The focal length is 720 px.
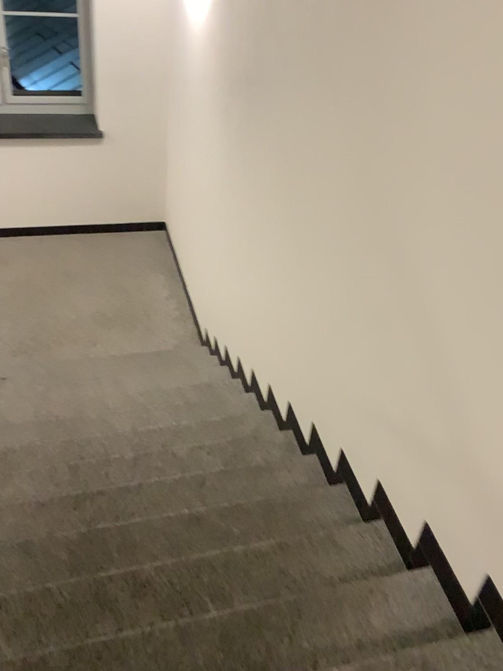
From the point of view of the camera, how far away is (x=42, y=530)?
272cm

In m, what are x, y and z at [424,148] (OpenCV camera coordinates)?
(0.50, -0.54, 2.08)

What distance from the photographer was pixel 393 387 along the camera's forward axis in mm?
2422

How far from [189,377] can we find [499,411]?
2.91 m

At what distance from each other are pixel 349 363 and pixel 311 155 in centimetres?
88

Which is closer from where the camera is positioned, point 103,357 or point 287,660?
point 287,660

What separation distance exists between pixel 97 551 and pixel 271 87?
2212 millimetres

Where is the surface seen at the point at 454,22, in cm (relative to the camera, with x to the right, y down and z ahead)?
(53, -81, 186)

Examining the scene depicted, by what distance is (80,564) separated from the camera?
2442 mm

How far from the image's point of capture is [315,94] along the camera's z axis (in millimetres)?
2863

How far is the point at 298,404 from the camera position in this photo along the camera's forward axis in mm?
3439

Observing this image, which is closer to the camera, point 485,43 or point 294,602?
point 485,43

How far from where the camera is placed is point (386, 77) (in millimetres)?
2244

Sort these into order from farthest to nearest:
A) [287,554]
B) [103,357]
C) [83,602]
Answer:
1. [103,357]
2. [287,554]
3. [83,602]

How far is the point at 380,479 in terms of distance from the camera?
258 centimetres

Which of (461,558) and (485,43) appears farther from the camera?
(461,558)

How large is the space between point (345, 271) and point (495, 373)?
3.25ft

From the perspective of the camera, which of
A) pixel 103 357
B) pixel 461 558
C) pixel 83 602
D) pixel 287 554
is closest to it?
pixel 461 558

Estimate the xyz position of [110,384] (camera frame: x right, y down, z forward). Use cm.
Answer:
(-86, 30, 446)

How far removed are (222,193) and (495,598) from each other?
3167 millimetres

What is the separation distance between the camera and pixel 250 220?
3972 mm

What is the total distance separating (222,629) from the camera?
6.77 feet

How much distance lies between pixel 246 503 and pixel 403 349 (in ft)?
3.13
